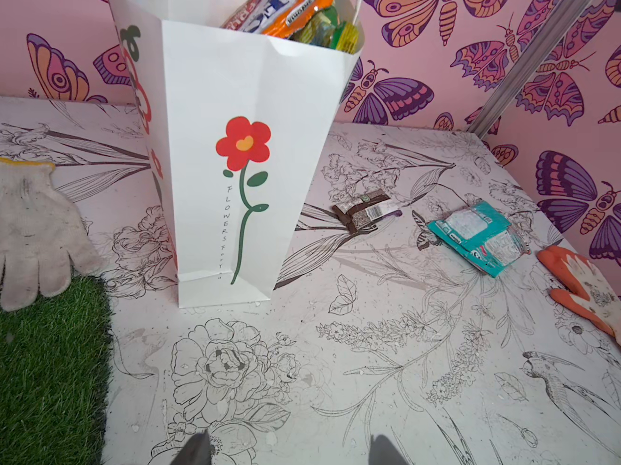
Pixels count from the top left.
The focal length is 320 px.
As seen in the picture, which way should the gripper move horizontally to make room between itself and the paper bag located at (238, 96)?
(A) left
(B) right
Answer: B
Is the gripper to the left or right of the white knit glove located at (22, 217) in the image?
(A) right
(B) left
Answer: A
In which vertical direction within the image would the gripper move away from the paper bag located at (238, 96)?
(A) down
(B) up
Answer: A
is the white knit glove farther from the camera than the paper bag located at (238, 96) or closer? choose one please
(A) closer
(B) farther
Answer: B
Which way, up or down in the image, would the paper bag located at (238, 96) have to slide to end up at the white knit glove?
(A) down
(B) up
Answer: A
